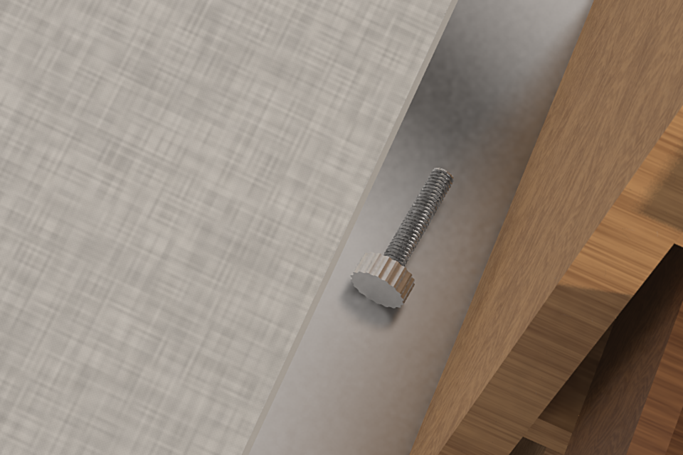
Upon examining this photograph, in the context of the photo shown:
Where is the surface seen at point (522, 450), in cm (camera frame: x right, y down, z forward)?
(5.3, 6.5, 77.9)

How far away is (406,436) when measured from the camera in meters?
0.840

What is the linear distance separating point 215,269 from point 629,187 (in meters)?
1.028

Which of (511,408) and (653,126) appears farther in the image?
(511,408)

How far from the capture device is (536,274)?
0.674 meters

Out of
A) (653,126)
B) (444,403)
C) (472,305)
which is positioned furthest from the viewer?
(472,305)

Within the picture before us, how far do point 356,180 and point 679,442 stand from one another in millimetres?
936

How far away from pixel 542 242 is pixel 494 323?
0.044 metres

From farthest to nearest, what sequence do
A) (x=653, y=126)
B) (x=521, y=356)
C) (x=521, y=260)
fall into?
1. (x=521, y=260)
2. (x=521, y=356)
3. (x=653, y=126)

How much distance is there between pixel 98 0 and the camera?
1630mm

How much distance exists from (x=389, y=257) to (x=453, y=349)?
3.6 cm

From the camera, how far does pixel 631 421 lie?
0.593 m

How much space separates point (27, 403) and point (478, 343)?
0.799m

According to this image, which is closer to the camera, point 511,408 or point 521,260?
point 511,408

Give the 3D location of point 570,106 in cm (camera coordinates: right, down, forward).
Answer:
(6.9, -3.6, 80.5)

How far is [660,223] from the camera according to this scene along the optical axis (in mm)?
568

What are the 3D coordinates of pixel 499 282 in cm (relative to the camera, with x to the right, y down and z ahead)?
(4.6, 1.6, 78.0)

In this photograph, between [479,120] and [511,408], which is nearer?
[511,408]

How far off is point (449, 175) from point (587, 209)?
0.805ft

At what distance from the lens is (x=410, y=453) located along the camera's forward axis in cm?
83.4

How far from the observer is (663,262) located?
655 mm

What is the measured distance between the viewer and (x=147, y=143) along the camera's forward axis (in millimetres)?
1600

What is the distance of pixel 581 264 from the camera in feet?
1.964
